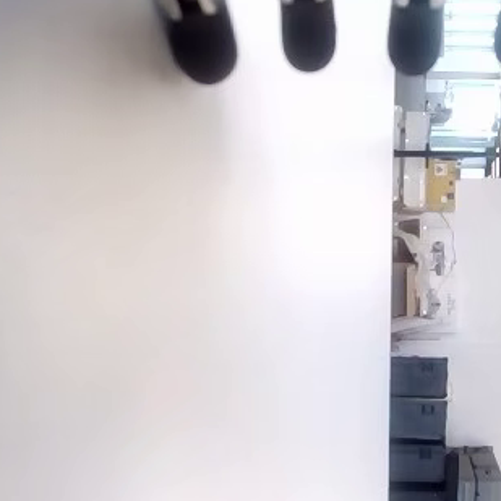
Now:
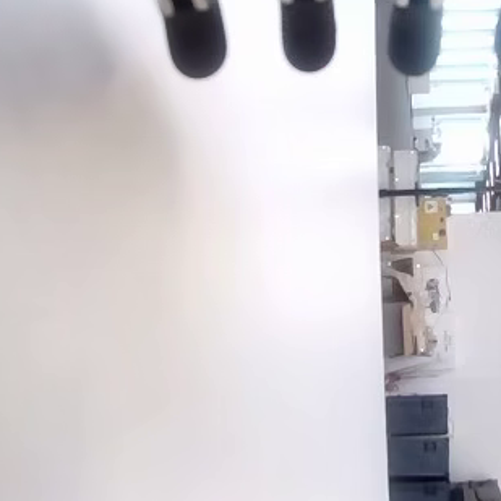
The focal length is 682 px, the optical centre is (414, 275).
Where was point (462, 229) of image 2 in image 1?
[471, 193]
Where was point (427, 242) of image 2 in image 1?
[434, 204]
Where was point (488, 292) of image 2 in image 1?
[494, 258]
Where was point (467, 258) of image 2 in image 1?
[474, 223]
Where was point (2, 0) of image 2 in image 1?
out of view
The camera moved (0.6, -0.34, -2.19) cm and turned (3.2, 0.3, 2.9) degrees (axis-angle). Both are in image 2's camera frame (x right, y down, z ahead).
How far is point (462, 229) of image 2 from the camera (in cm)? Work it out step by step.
Same point in image 1: (471, 193)
Lens distortion: small
Without the rotation = (471, 193) rotated by (-3.2, -0.3, -2.9) degrees = (464, 229)
Shift in x = 464 - 462 = 2 px, too small to triangulate
Depth by eye: about 449.2 cm
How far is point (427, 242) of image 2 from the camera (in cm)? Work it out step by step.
Same point in image 1: (434, 204)
Lens distortion: small
Without the rotation = (434, 204) rotated by (-3.2, -0.3, -2.9) degrees = (428, 241)
Shift in x = 428 - 427 = 1 px, too small to triangulate
Depth by eye: about 440.0 cm
